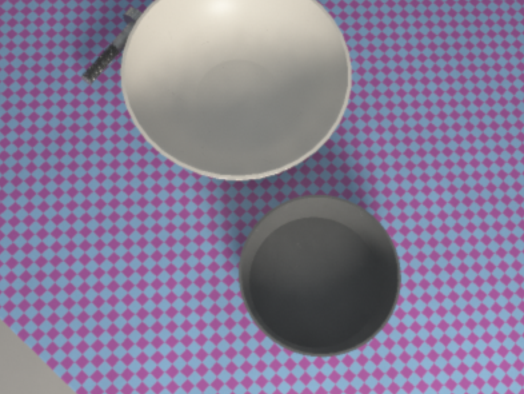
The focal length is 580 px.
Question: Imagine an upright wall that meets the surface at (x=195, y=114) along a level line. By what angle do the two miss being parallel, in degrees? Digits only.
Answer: 83

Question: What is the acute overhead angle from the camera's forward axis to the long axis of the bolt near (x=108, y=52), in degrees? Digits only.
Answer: 33

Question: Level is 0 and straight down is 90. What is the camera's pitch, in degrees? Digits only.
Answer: 73

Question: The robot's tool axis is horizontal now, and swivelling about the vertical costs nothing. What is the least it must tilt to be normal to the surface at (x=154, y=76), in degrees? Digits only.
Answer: 44

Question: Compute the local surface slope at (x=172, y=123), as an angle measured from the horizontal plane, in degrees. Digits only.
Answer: 37

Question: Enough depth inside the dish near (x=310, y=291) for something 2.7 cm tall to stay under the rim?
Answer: Yep

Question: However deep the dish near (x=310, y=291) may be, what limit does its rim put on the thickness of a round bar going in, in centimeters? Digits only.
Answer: 12.6

